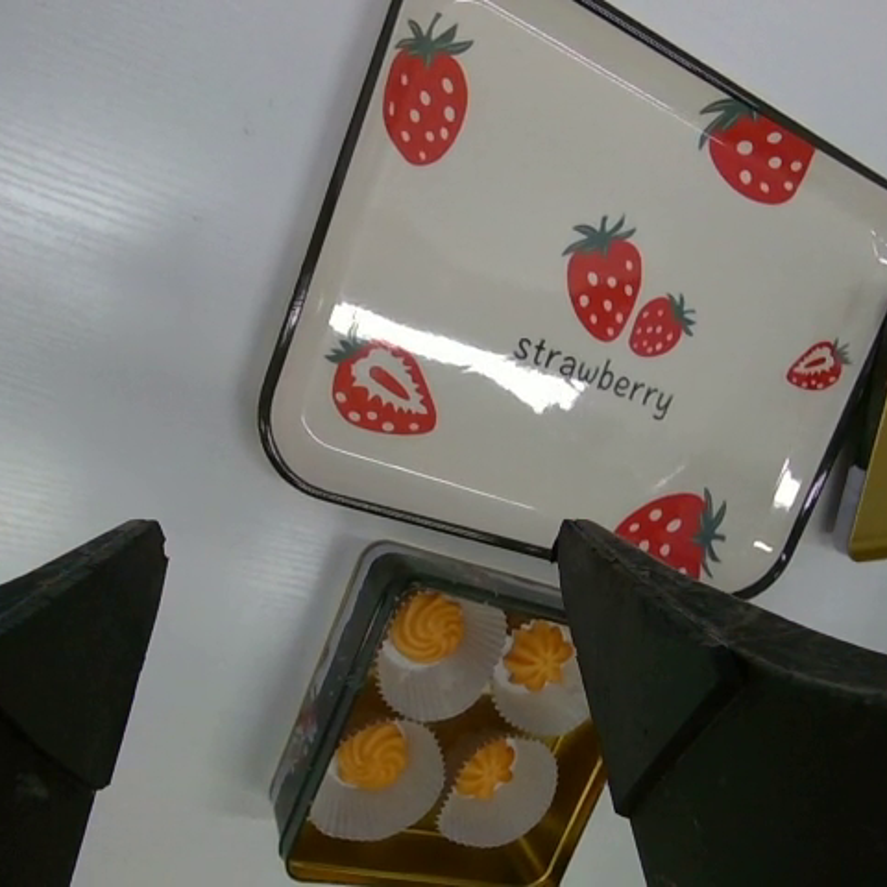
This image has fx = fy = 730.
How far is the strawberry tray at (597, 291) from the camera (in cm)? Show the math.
Actual span ≈ 26.9 cm
Opposite edges: (516, 549), (681, 54)
Span in the image = √((681 - 516)² + (549 - 54)²) = 522 px
Distance = focal length · actual span / span in the image = 730 · 26.9 / 522 = 37.6 cm
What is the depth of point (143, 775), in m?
0.380
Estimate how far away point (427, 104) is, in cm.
33.4
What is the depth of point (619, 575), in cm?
11.1
